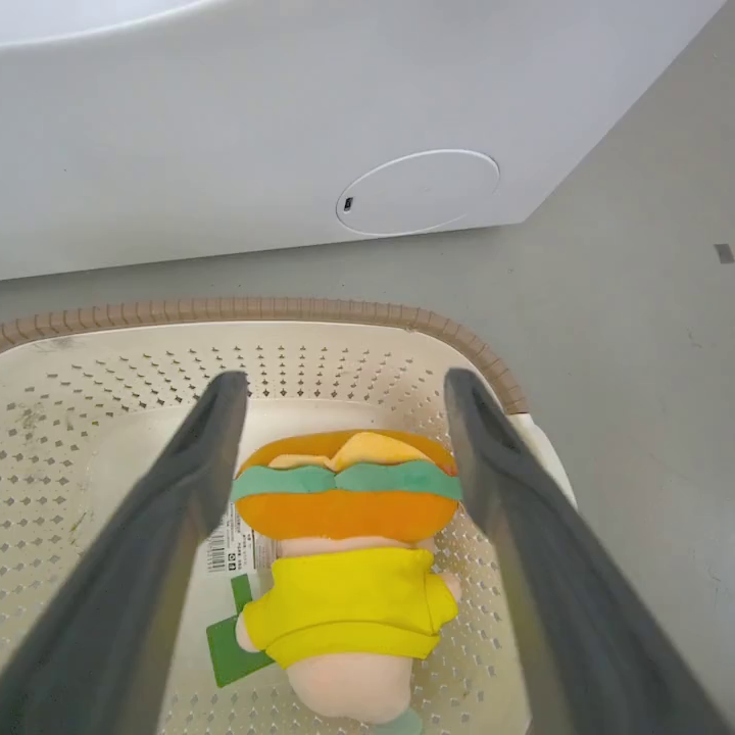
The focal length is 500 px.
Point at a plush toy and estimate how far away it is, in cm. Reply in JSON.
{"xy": [349, 493], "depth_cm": 28.4}
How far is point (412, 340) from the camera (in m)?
0.26
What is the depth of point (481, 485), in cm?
7.8
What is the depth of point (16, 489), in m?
0.30
